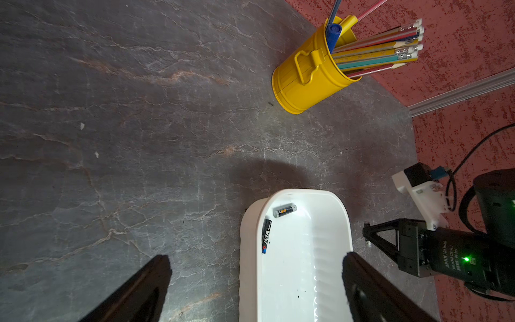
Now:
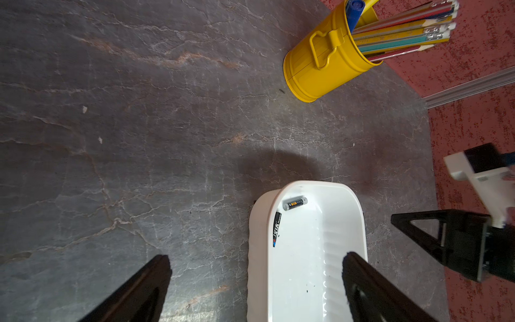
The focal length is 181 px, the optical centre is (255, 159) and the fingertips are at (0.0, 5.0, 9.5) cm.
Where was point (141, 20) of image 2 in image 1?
[137, 42]
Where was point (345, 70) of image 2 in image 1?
[327, 85]
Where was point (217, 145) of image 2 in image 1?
[209, 156]
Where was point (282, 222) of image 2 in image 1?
[273, 229]
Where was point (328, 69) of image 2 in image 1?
[312, 84]
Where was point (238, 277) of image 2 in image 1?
[230, 284]
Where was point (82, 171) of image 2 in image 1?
[79, 184]
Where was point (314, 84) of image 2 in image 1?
[300, 98]
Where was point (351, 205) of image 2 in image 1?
[338, 212]
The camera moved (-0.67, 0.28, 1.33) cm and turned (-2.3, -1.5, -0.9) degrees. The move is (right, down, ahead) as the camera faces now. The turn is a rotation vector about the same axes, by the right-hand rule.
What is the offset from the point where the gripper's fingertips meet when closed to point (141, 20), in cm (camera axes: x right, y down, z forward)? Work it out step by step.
In image 1: (137, 42)
Lens distortion: small, but non-square pixels can throw off triangulation
Depth by eye ≈ 20.2 cm
Right of the camera ≈ -12.8 cm
Down from the camera ≈ -14.6 cm
Offset = (right, down, depth) - fingertips = (-12.8, -14.6, 20.2) - (0.0, 5.0, 9.5) = (-12.8, -19.6, 10.7) cm
If I closed now, would that point be between the fingertips? no
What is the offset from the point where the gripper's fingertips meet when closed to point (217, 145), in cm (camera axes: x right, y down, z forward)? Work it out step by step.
In image 1: (209, 156)
Lens distortion: small
Without the rotation = (209, 156) rotated by (2.3, 1.5, 0.9) degrees = (214, 148)
Parallax in x = 214 - 217 = -3 px, too small to triangulate
Depth by eye ≈ 22.8 cm
Right of the camera = (x - centre x) · depth / focal length = (217 - 255) · 22.8 / 181 = -4.8 cm
Down from the camera = (y - centre y) · depth / focal length = (145 - 159) · 22.8 / 181 = -1.8 cm
Offset = (right, down, depth) - fingertips = (-4.8, -1.8, 22.8) - (0.0, 5.0, 9.5) = (-4.8, -6.8, 13.3) cm
If I closed now, would that point be between the fingertips? no
